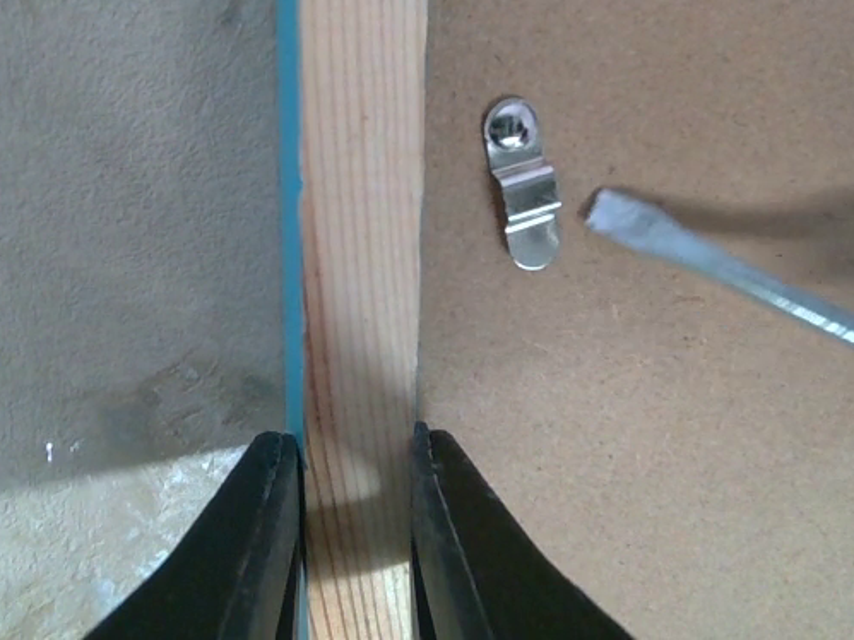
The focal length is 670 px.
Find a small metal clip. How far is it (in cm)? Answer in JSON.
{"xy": [524, 177], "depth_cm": 9.0}
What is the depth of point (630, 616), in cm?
11.7
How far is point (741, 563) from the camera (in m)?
0.119
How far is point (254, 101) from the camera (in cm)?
9.0
